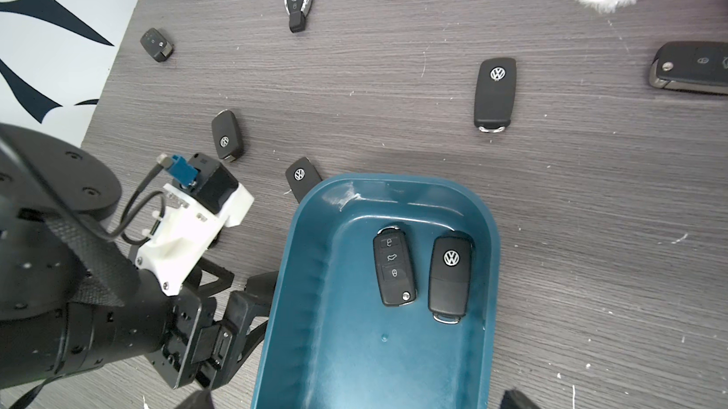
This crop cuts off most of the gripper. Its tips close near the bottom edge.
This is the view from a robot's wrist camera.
Question: How far left or right should I steer the arm to line up with the car key at pixel 713,67? Use a full sentence.
Answer: The lateral offset of the car key at pixel 713,67 from the gripper fingertips is 10.5 in to the right.

Question: The car key at pixel 713,67: does the gripper go up or down in its camera picture to point straight at it? Use a full sentence.
Answer: For the jaws to point directly at the car key at pixel 713,67, the camera frame direction is up.

Question: Tell me how much farther the gripper must advance to line up with the car key at pixel 713,67. Use a full sentence.
Answer: Ignoring sideways offset, the car key at pixel 713,67 is ahead of the fingertips along the approach axis by 7.7 in.

